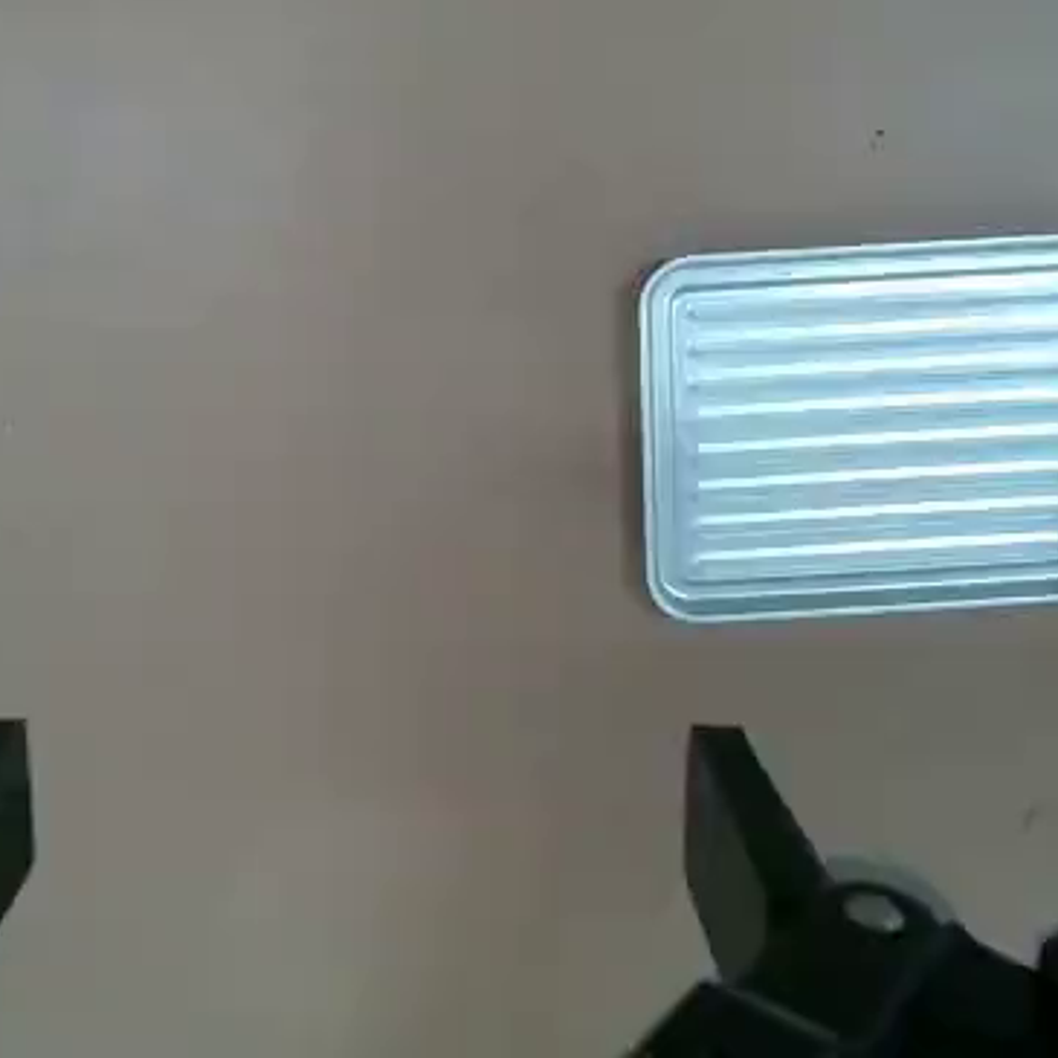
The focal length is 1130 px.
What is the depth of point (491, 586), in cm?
62.0
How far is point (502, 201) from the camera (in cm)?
58.8
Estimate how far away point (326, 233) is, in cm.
59.2
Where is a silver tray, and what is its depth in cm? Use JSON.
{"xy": [888, 427], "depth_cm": 60.2}
